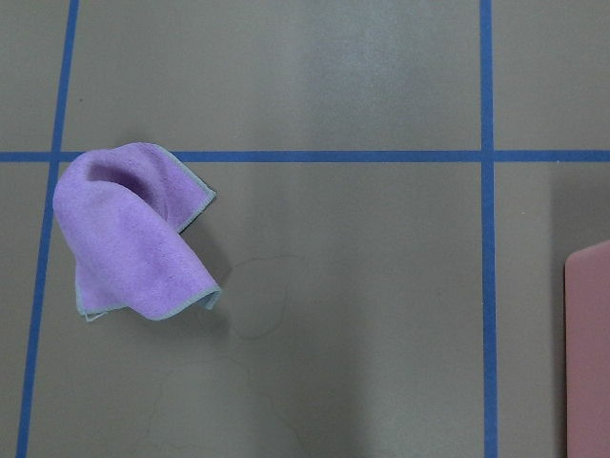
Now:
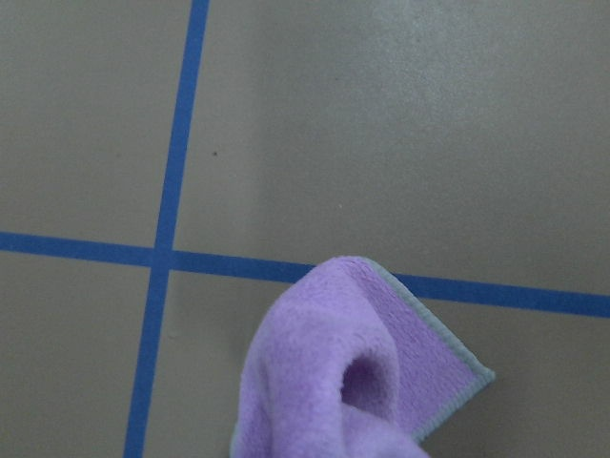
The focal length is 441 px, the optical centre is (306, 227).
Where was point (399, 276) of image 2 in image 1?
[173, 151]
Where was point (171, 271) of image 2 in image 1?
[61, 162]
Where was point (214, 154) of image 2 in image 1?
[80, 100]
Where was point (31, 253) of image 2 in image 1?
out of view
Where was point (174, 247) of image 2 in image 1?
[62, 150]
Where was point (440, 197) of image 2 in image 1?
[192, 111]
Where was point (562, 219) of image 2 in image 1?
[250, 115]
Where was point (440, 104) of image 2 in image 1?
[192, 63]
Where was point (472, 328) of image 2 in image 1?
[207, 173]
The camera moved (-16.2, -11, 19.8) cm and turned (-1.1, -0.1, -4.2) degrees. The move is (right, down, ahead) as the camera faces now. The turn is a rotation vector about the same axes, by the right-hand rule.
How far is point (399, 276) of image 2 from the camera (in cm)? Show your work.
Same point in image 1: (173, 151)
Lens distortion: small
With the camera's turn undone = (173, 151) rotated by (1.1, 0.1, 4.2) degrees = (180, 133)
Disparity in x = 180 - 399 = -219 px
Pixels from centre = 180 - 306 = -126 px
Depth = (focal length · move right - pixels from centre · move ahead) / disparity = (441 · (-16.2) - (-126) · 19.8) / (-219) = (-7144.2 - (-2494.8)) / (-219) = -4649.4 / (-219) = 21.2 cm
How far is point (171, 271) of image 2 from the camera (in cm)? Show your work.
Same point in image 1: (61, 162)
Lens distortion: small
With the camera's turn undone = (61, 162) rotated by (1.1, 0.1, 4.2) degrees = (67, 136)
Disparity in y = 136 - 271 = -135 px
Pixels from centre = 136 - 227 = -91 px
Depth = (focal length · move down - pixels from centre · move ahead) / disparity = (441 · (-11) - (-91) · 19.8) / (-135) = (-4851 - (-1801.8)) / (-135) = -3049.2 / (-135) = 22.6 cm
